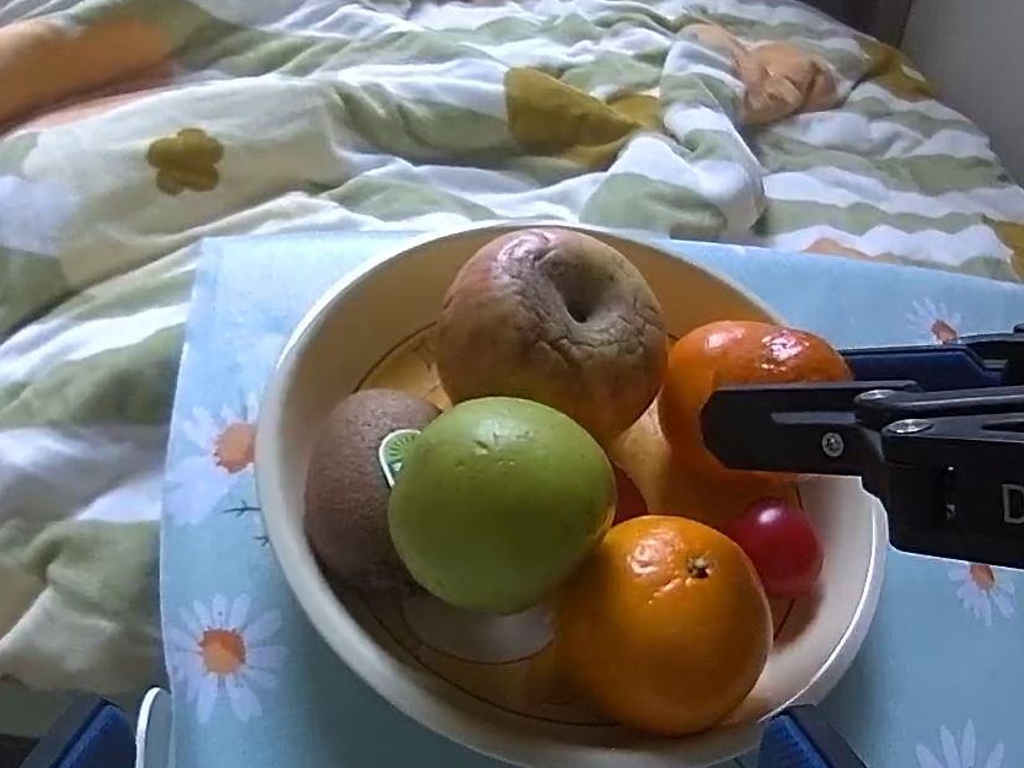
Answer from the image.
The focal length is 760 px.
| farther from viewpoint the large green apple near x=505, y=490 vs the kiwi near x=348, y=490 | The kiwi |
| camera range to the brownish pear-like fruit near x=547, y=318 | 20cm |
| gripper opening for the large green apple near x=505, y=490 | 5cm |
